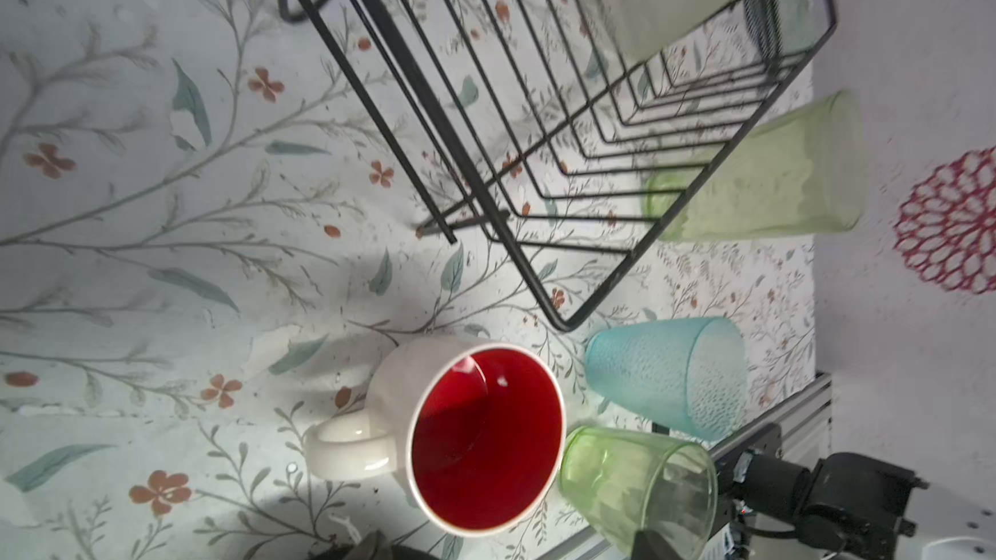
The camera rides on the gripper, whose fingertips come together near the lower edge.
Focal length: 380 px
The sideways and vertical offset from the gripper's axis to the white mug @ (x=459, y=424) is 3.5 cm left and 7.1 cm down.
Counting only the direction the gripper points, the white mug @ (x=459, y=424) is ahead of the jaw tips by 13.5 cm.
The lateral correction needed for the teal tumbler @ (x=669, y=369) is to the right.
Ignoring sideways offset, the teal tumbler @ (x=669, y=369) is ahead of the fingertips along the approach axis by 14.2 cm.
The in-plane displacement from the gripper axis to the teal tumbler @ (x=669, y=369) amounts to 9.8 cm right and 3.8 cm down.
